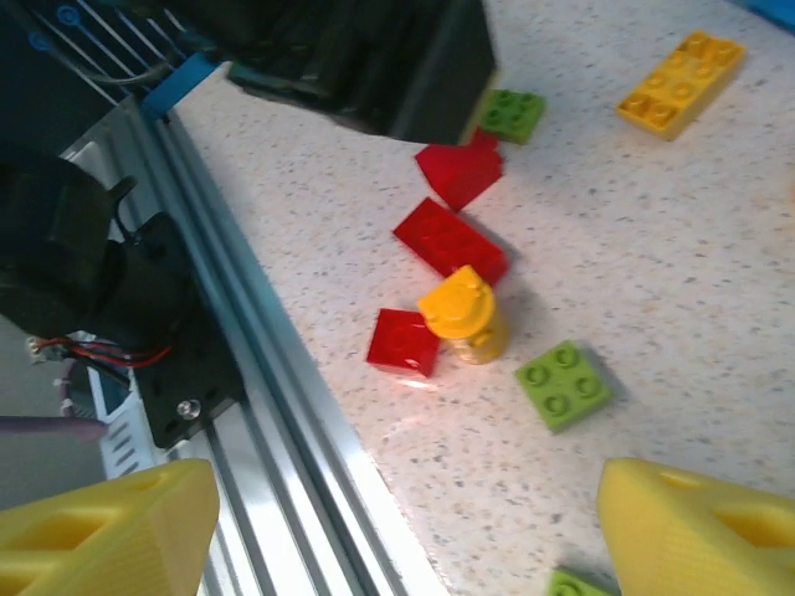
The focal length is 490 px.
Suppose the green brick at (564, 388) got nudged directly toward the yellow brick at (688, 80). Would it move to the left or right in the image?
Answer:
Right.
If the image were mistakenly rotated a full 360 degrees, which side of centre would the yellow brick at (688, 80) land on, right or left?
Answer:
Right.
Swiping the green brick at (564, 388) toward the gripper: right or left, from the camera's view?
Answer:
Left.
